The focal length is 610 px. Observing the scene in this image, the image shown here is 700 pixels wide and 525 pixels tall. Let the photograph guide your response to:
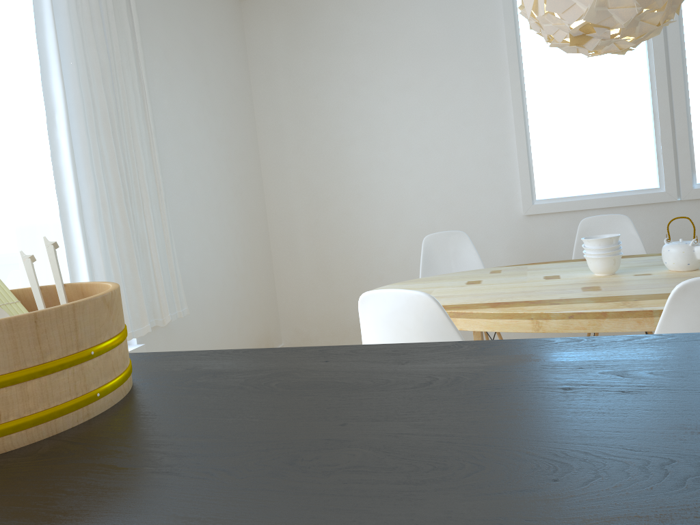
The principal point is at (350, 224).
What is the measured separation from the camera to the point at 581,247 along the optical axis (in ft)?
10.9

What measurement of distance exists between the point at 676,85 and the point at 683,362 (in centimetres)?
360

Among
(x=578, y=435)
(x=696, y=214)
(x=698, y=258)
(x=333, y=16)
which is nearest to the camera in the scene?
(x=578, y=435)

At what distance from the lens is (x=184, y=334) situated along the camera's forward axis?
3446mm

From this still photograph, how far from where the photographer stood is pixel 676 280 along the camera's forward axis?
2202 mm

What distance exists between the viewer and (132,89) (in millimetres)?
3081

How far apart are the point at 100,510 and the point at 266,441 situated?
16 centimetres

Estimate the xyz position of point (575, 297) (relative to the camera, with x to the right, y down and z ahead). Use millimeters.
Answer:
(791, 254, 2118)

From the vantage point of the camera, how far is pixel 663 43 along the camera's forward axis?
3714 millimetres

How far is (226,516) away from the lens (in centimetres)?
45

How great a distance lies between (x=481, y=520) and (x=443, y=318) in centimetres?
122

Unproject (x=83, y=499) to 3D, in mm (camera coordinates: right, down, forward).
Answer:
(-220, 227, 500)

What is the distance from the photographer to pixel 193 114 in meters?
3.76

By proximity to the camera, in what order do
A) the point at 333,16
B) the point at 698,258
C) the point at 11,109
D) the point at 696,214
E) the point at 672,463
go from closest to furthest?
1. the point at 672,463
2. the point at 698,258
3. the point at 11,109
4. the point at 696,214
5. the point at 333,16

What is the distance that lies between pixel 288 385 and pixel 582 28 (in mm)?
1899

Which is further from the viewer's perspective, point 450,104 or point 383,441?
point 450,104

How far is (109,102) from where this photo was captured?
9.43 feet

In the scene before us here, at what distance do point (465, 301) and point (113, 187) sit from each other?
5.58ft

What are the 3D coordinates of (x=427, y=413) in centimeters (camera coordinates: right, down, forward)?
(8, 19, 60)

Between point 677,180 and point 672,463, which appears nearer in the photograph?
point 672,463

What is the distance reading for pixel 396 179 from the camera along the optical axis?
4319mm

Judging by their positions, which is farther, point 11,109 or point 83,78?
point 83,78

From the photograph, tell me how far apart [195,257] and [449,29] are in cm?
227
